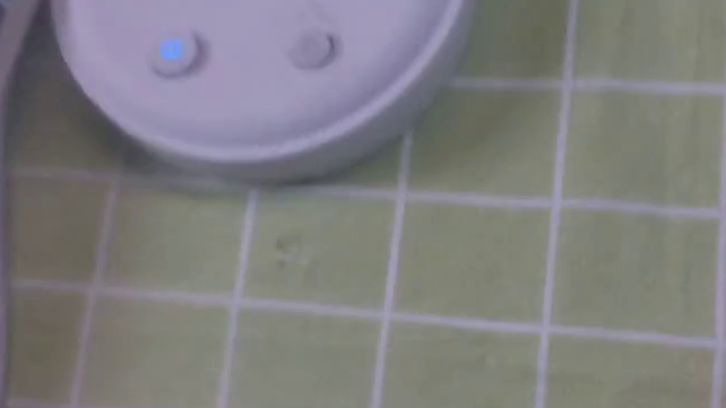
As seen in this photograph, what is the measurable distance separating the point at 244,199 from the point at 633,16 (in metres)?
0.136

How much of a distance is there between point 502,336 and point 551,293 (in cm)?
1.9

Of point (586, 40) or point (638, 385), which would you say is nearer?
point (638, 385)

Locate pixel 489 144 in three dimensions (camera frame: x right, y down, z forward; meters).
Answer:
(0.040, -0.019, 0.323)

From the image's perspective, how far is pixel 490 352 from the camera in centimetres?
30.3

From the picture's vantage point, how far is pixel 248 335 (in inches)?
12.57

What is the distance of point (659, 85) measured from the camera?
318 mm

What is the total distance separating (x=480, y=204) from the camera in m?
0.317

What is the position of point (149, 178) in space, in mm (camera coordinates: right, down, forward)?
(-70, -8, 341)

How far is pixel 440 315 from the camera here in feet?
1.014

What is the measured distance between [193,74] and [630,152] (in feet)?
0.441

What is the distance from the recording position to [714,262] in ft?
0.978

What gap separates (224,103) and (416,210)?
67mm

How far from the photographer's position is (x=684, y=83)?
316 millimetres

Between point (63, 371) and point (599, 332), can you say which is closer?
point (599, 332)

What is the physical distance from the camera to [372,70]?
0.998ft

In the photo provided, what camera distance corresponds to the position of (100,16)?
1.071 feet

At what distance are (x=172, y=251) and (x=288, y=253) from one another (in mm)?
39

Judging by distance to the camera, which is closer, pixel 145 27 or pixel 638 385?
pixel 638 385

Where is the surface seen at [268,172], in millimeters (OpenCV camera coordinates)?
(-29, -10, 317)

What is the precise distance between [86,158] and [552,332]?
16.5 cm
